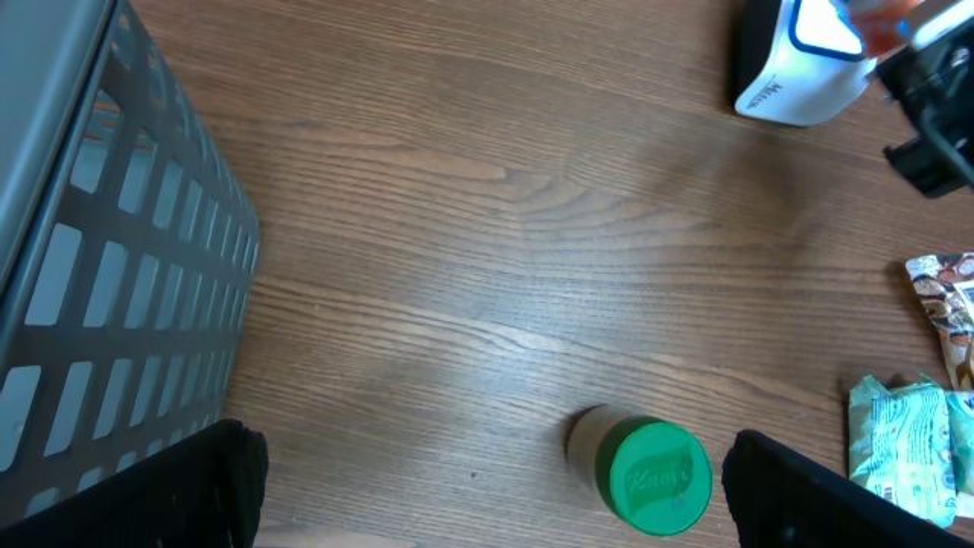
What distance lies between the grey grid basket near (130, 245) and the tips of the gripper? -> 13.5 cm
